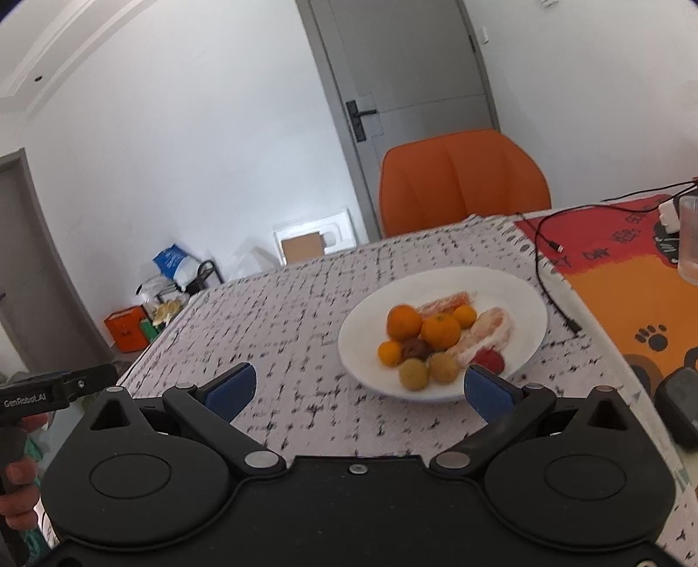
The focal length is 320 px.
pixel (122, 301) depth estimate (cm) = 219
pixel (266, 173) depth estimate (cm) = 174
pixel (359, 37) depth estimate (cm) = 135
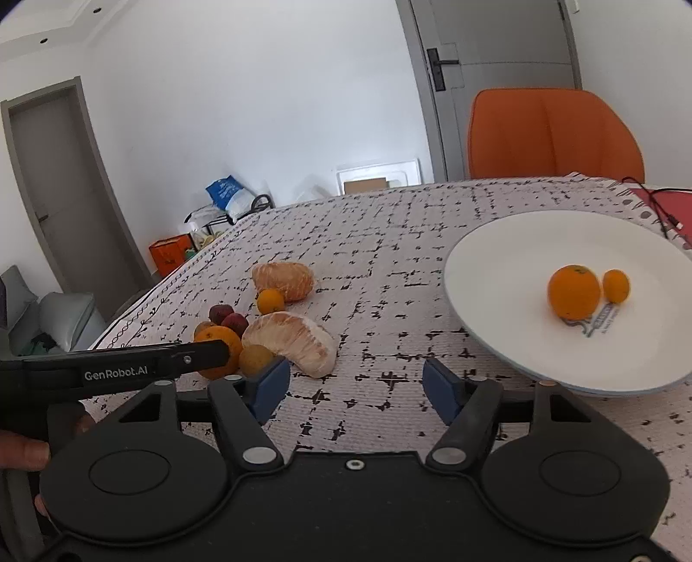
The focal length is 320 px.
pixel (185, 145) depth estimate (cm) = 188
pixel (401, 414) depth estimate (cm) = 17
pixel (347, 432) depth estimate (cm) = 17
